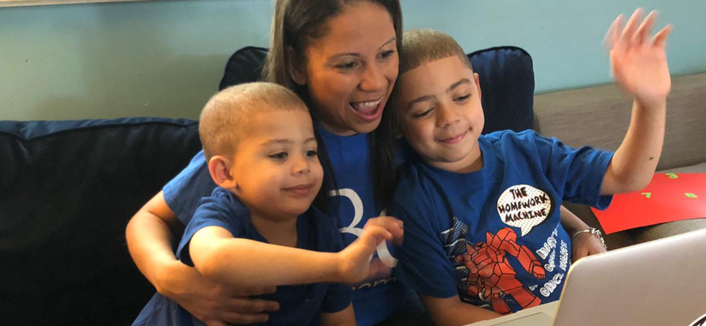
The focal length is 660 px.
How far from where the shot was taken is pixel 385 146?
1.22m

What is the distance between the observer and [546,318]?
0.92m

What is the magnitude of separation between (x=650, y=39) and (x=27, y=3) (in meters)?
1.29

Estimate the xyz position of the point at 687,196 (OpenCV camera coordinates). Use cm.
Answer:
(101, 10, 200)

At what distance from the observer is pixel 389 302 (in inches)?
51.5

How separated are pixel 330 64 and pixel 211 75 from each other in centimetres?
71

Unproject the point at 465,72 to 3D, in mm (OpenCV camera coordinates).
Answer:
(205, -164, 1194)

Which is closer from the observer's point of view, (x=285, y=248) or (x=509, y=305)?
(x=285, y=248)

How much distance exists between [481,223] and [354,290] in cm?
27

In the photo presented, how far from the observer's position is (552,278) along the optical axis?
121 cm

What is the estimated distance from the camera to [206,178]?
1125mm

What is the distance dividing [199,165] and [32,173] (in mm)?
397

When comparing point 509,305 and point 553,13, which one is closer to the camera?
point 509,305

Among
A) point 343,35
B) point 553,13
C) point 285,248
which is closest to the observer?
point 285,248

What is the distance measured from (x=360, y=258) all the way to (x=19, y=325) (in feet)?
2.92

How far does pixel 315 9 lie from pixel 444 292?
0.55 metres

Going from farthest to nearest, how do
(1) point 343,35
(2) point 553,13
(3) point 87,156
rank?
(2) point 553,13, (3) point 87,156, (1) point 343,35

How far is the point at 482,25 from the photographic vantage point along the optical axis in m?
2.13

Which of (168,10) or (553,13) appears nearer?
(168,10)

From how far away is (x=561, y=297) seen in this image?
66 centimetres

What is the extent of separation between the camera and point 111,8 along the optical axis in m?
1.58

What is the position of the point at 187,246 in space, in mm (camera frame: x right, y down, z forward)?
(-249, 126, 983)

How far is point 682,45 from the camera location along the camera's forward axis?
2575mm
